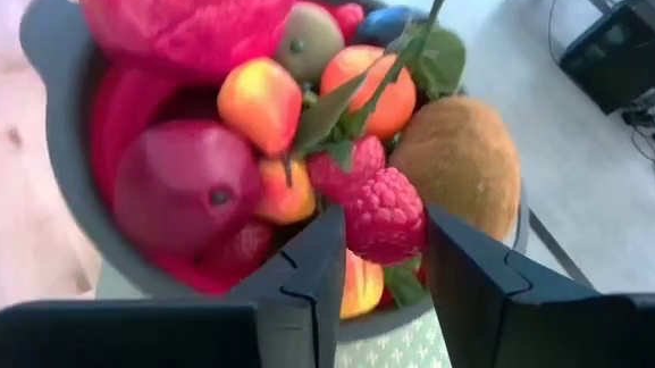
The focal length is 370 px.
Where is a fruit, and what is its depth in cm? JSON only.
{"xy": [260, 94], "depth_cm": 13.4}
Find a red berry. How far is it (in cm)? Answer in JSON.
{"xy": [384, 205], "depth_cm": 10.0}
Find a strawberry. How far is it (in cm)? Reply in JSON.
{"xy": [333, 181], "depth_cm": 14.0}
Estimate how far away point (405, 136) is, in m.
0.158
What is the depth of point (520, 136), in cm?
193.0
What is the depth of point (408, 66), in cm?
16.1
